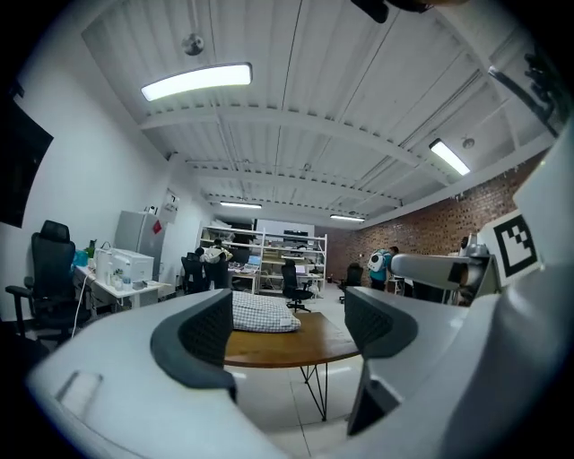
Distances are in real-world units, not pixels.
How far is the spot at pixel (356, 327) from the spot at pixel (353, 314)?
0.5 inches.
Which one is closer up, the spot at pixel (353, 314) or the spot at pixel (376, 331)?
The spot at pixel (376, 331).
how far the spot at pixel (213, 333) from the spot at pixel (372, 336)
5.3 inches.
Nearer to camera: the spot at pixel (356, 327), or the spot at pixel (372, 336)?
The spot at pixel (372, 336).
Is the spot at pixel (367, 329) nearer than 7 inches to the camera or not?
Yep.
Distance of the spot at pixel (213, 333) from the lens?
3.6 inches.
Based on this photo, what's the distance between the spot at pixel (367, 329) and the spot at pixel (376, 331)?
0.5 inches.
